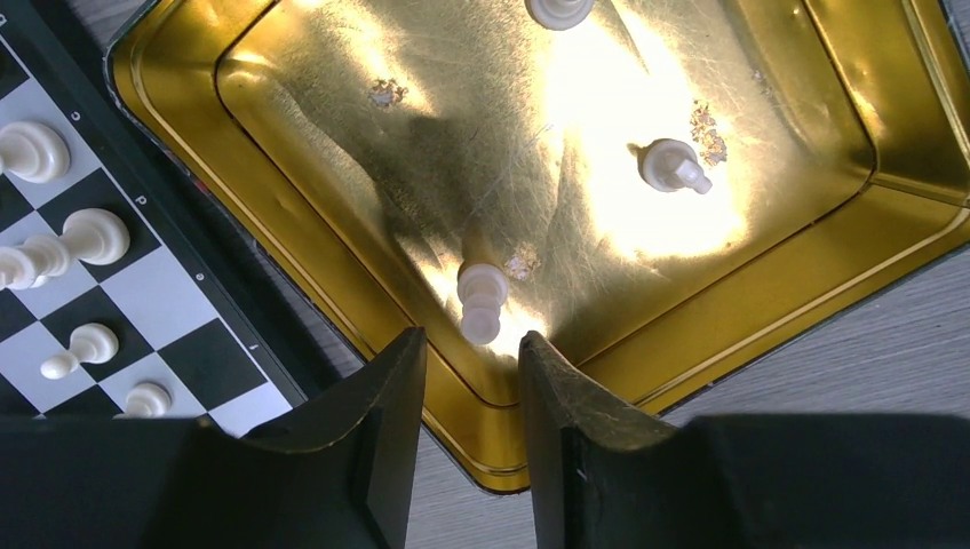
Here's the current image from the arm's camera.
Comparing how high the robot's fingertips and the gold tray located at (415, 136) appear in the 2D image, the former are lower.
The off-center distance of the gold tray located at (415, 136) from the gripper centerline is 1.9 centimetres left.
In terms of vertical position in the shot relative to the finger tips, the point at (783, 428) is further down.
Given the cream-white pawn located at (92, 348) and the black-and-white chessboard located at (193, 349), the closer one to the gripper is the black-and-white chessboard.
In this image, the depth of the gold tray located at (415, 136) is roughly 17.1 centimetres.
